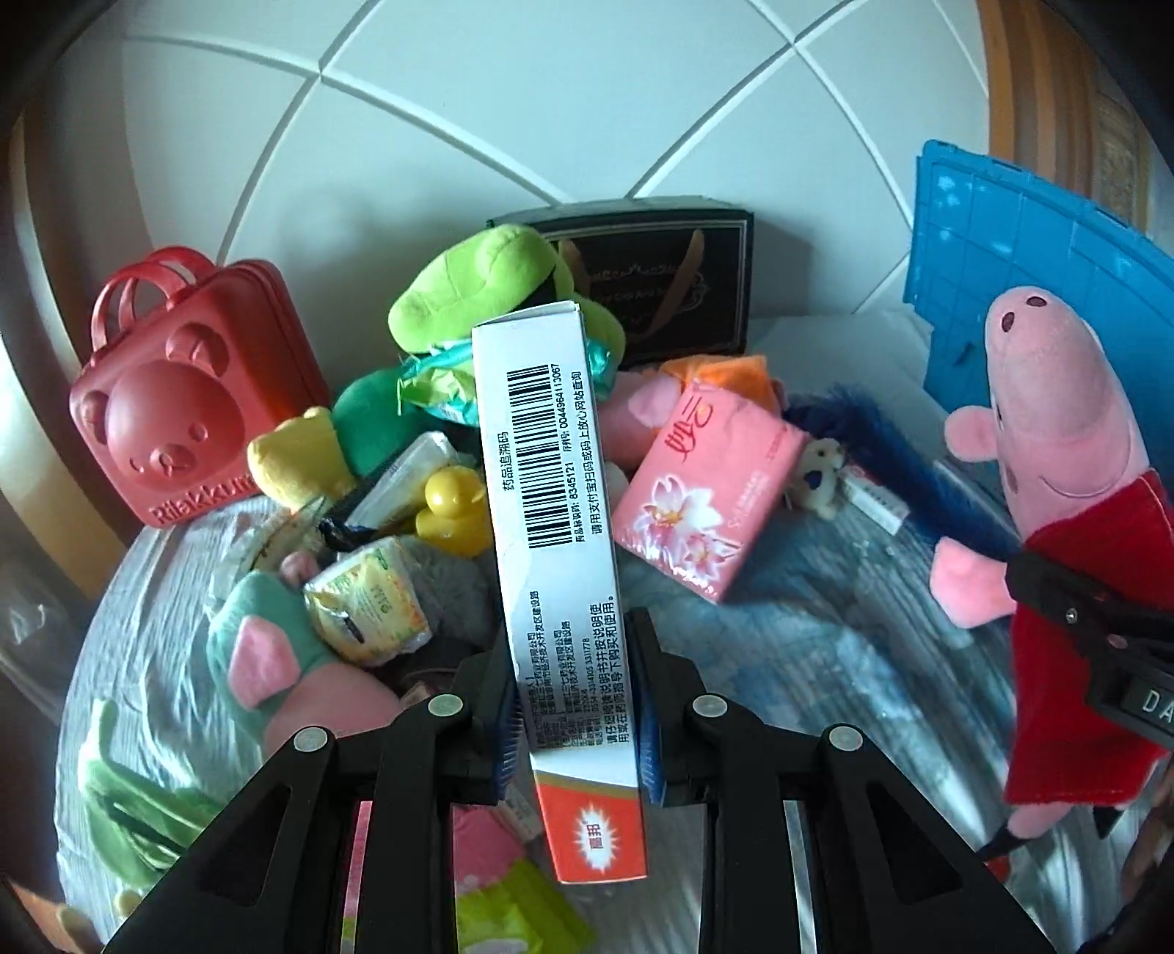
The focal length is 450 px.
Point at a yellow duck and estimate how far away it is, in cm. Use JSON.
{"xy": [454, 521], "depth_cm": 25.1}
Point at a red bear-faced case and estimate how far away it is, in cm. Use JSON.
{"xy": [242, 359], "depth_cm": 30.1}
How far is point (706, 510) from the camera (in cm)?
25.3
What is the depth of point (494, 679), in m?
0.084
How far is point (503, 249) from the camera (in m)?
0.253
